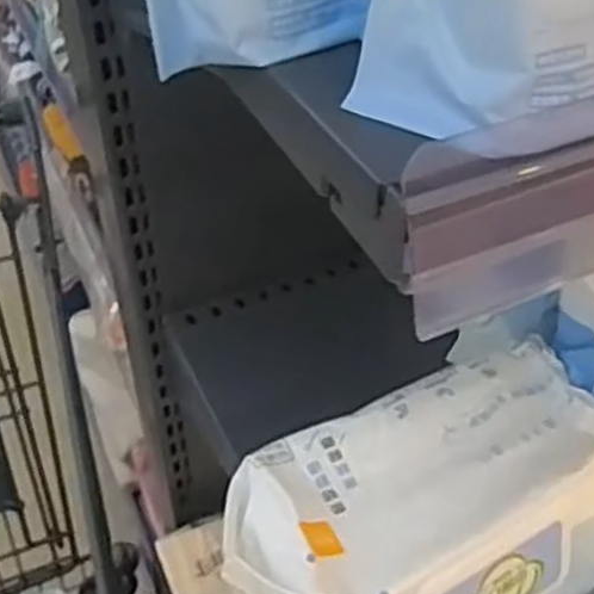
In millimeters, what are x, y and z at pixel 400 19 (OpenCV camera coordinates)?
(32, -87, 261)

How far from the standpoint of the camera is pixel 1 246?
100.0 cm

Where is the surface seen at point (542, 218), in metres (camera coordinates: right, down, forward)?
(0.077, -0.025, 0.264)

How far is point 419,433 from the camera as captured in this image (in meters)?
0.469

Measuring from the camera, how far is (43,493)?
1111 millimetres

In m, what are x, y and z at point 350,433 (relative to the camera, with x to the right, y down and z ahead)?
(0.030, 0.071, 0.469)

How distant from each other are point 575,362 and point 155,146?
0.317 metres

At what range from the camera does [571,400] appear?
0.472 meters

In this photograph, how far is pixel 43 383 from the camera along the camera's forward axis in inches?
42.49

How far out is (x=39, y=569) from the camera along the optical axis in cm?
114.6

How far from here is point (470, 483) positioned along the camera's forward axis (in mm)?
445

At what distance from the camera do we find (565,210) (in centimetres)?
26.7

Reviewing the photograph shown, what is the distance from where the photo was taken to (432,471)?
45.3 cm
